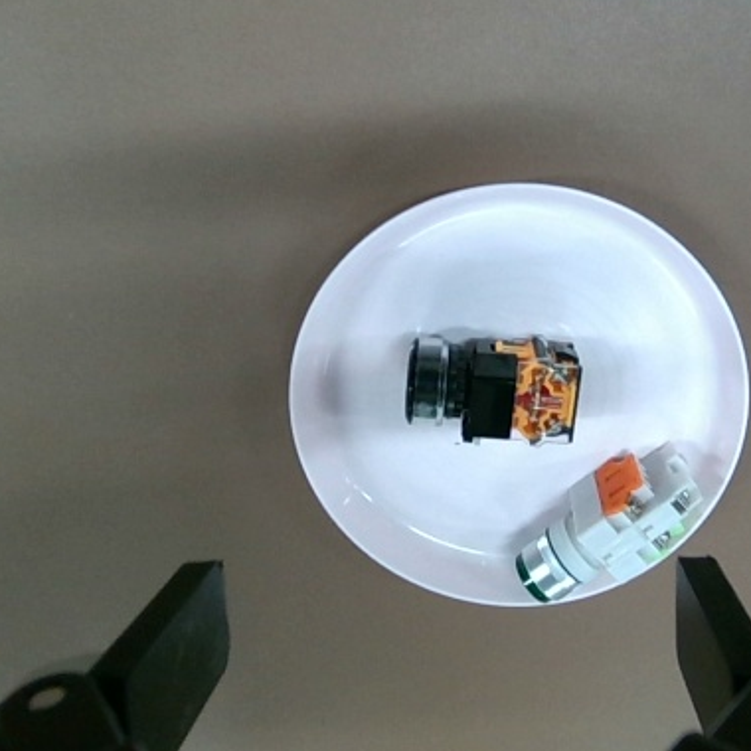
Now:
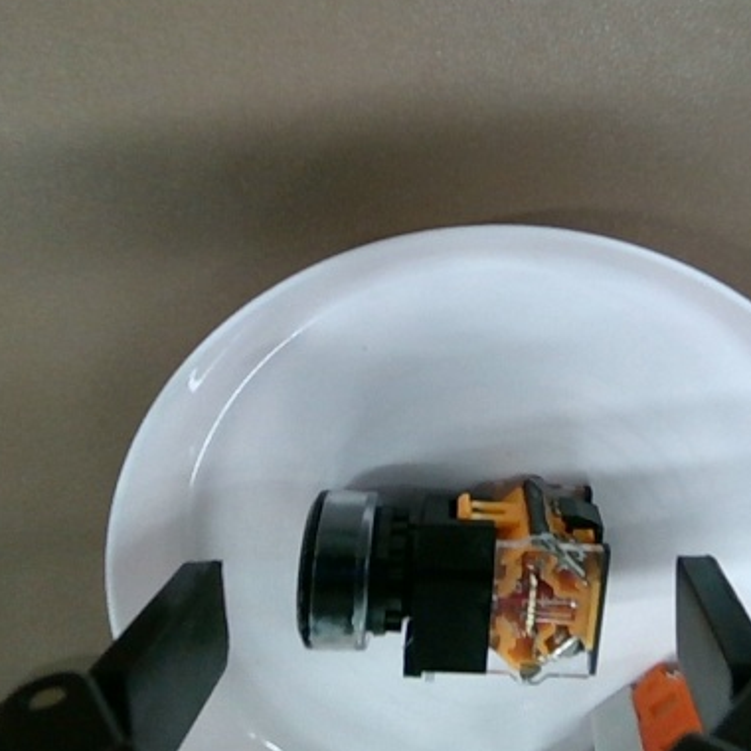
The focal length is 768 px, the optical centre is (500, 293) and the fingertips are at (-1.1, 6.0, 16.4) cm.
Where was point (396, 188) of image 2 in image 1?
[458, 161]
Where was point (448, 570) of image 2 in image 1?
[490, 377]
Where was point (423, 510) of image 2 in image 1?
[476, 348]
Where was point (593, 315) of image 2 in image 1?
[578, 238]
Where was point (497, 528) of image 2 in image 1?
[518, 357]
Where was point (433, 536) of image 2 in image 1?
[482, 360]
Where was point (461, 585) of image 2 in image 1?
[498, 385]
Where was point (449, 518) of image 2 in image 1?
[491, 351]
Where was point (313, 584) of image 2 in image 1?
[415, 386]
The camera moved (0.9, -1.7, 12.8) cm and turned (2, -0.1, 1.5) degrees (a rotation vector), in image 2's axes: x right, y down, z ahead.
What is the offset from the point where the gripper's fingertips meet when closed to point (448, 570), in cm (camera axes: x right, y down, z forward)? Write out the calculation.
In image 1: (490, 377)
Lens distortion: small
Corrected for the turn = (490, 377) rotated by (-2, 0.1, -1.5) degrees = (494, 404)
Disparity in y = 404 - 570 = -166 px
Pixels from centre = 404 - 293 = 111 px
Depth = (focal length × move down - pixels from centre × move ahead) / disparity = (768 × (-1.7) - 111 × 12.8) / (-166) = (-1305.6 - 1420.8) / (-166) = -2726.4 / (-166) = 16.4 cm
Right of the camera = (x - centre x) × depth / focal length = (448 - 500) × 16.4 / 768 = -1.1 cm
Down from the camera = (y - centre y) × depth / focal length = (570 - 293) × 16.4 / 768 = 5.9 cm
Offset = (right, down, depth) - fingertips = (-1.1, 5.9, 16.4) - (-1.1, 6.0, 16.4) = (0.0, -0.1, 0.0) cm
Between the fingers? yes
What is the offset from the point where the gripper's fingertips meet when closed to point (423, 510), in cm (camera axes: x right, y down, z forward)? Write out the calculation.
In image 1: (476, 348)
Lens distortion: small
Corrected for the turn = (476, 348) rotated by (-2, 0.1, -1.5) degrees = (479, 376)
Disparity in y = 376 - 510 = -134 px
Pixels from centre = 376 - 293 = 83 px
Depth = (focal length × move down - pixels from centre × move ahead) / disparity = (768 × (-1.7) - 83 × 12.8) / (-134) = (-1305.6 - 1062.4) / (-134) = -2368 / (-134) = 17.7 cm
Right of the camera = (x - centre x) × depth / focal length = (423 - 500) × 17.7 / 768 = -1.8 cm
Down from the camera = (y - centre y) × depth / focal length = (510 - 293) × 17.7 / 768 = 5.0 cm
Offset = (right, down, depth) - fingertips = (-1.8, 5.0, 17.7) - (-1.1, 6.0, 16.4) = (-0.7, -1.0, 1.3) cm
Between the fingers? maybe
